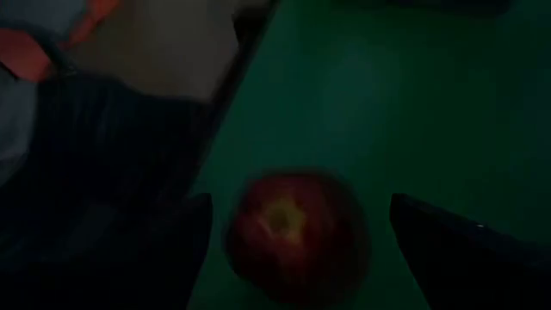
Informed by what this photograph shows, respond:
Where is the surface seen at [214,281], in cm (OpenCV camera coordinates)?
(-3.8, 7.5, 16.9)

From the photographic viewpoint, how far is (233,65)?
0.258 metres

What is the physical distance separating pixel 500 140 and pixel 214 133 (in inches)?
8.18

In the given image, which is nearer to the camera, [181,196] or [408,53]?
[181,196]

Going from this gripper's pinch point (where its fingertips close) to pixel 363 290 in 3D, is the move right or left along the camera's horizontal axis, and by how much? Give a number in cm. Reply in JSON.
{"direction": "right", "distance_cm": 3.8}

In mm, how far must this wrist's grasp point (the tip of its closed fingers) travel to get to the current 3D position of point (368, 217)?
85

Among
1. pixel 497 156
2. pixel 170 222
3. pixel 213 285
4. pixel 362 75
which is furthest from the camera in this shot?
pixel 362 75

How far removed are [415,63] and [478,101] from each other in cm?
5.7

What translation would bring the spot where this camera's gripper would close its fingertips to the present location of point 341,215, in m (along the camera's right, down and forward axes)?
(0.016, 0.006, 0.005)

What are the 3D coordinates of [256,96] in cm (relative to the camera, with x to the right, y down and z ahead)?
(-1.8, -5.0, 23.4)

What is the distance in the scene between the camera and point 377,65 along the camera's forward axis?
0.237 meters

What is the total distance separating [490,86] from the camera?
21.6 cm

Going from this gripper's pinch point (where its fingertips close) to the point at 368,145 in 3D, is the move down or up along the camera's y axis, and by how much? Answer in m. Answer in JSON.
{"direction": "up", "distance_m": 0.026}

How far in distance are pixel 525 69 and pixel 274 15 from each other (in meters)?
0.224

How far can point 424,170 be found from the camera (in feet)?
0.618

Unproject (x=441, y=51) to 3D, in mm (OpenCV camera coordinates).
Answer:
(141, -91, 239)

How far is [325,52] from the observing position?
0.822 feet

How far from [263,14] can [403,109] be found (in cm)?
16.9

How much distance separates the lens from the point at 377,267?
0.163 m

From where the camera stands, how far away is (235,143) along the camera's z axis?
8.43 inches

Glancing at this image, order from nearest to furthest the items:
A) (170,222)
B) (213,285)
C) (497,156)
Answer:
(170,222) → (213,285) → (497,156)

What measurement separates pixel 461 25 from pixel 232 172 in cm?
24.4

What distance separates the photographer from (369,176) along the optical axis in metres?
0.191

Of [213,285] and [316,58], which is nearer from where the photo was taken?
[213,285]

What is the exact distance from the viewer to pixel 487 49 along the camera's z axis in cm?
23.5

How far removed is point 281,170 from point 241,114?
0.200ft

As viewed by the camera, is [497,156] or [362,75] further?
[362,75]
